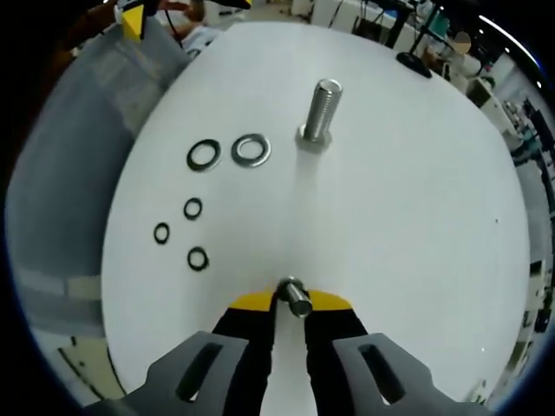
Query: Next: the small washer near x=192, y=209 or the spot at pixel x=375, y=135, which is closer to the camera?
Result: The small washer near x=192, y=209
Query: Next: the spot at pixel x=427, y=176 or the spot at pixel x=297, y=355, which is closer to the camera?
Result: The spot at pixel x=297, y=355
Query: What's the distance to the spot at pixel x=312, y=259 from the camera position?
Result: 13.4 cm
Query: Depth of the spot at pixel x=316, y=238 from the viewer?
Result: 13.8 cm
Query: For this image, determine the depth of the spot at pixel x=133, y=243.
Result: 12.6 cm
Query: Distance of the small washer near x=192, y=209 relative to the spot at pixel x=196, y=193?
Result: 1.4 cm
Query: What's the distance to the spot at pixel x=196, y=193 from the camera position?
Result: 14.3 cm
